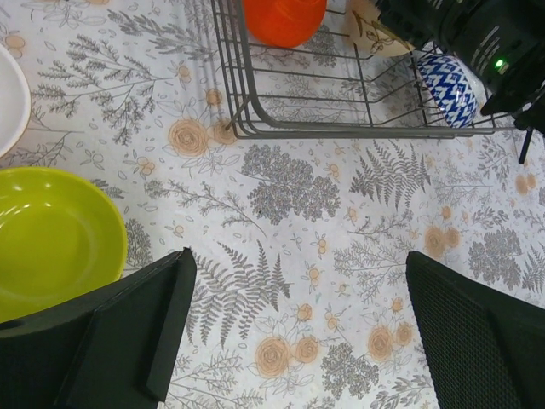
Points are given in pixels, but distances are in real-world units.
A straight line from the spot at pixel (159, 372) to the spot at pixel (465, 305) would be 9cm long.
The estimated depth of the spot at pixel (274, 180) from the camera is 41cm.
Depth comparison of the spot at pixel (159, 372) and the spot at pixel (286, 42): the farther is the spot at pixel (286, 42).
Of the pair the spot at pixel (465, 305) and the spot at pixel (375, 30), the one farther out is the spot at pixel (375, 30).
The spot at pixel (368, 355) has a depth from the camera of 43cm.
